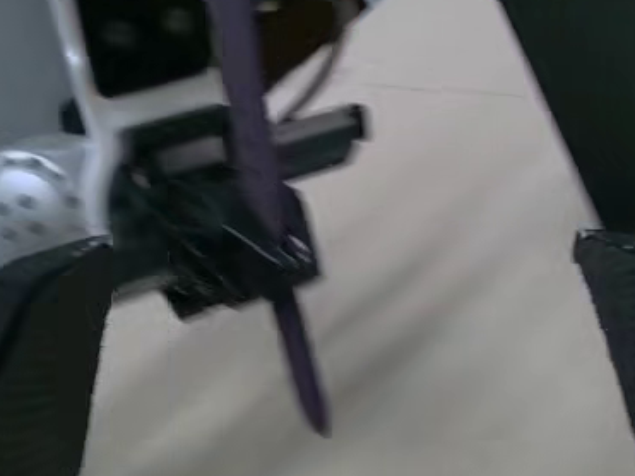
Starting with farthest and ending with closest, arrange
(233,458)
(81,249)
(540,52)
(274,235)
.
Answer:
(233,458), (540,52), (274,235), (81,249)

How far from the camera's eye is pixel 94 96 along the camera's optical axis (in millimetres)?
200

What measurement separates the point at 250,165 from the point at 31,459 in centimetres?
11.8

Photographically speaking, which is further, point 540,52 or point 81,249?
point 540,52

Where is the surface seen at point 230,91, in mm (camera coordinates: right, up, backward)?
(-23, 39, -176)

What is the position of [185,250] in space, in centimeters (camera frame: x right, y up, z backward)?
(-3.7, -0.3, -19.0)

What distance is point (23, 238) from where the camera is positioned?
0.266 metres

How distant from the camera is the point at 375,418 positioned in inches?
12.37

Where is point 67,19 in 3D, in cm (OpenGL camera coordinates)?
(-7.2, 6.3, -18.5)

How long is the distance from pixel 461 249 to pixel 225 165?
0.202 metres

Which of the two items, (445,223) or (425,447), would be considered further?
(445,223)

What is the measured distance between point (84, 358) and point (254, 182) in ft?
0.324

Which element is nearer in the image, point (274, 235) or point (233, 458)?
point (274, 235)

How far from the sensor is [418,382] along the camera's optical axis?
1.039ft

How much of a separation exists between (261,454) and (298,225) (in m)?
0.189

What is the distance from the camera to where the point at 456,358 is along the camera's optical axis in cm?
31.5

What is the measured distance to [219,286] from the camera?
18.8 cm

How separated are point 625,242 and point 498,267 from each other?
0.823ft

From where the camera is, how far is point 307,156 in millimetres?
216

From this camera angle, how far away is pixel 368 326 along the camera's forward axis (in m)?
0.364

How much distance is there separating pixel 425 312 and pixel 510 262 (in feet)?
0.160

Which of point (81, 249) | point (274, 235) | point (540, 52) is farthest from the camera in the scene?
point (540, 52)

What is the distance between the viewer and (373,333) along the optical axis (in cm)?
35.8
